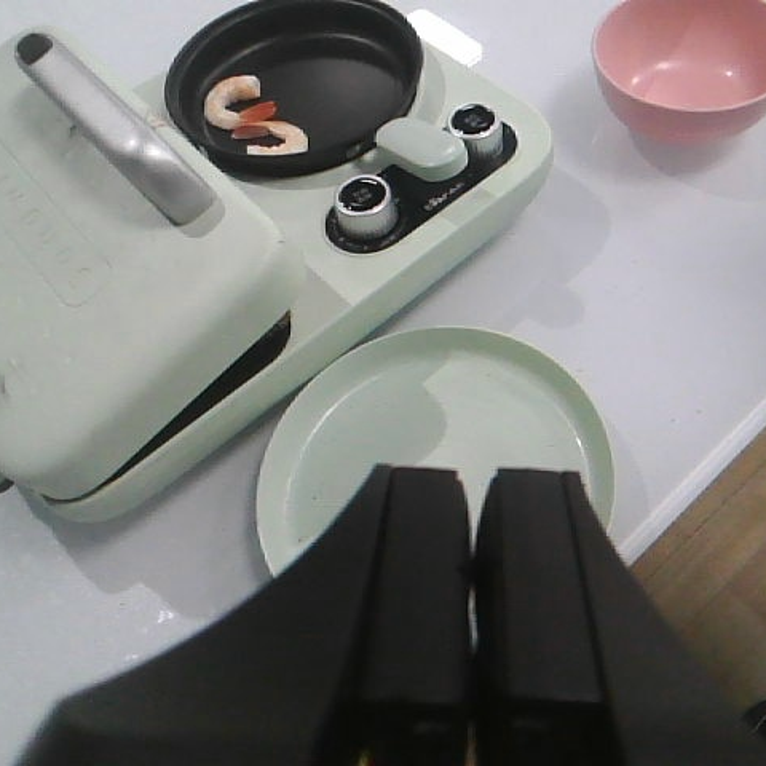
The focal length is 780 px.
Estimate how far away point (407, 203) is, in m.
0.45
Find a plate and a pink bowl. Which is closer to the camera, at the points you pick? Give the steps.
Plate: pixel (468, 399), depth ≈ 43.9 cm
Pink bowl: pixel (691, 71), depth ≈ 56.1 cm
Compare the depths: 43.9 < 56.1
Answer: plate
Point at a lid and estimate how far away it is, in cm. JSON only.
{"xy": [110, 307], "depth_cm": 36.1}
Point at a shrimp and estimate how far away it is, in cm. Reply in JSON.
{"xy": [244, 86], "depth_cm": 51.7}
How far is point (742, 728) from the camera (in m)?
0.07
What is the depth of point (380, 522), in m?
0.10
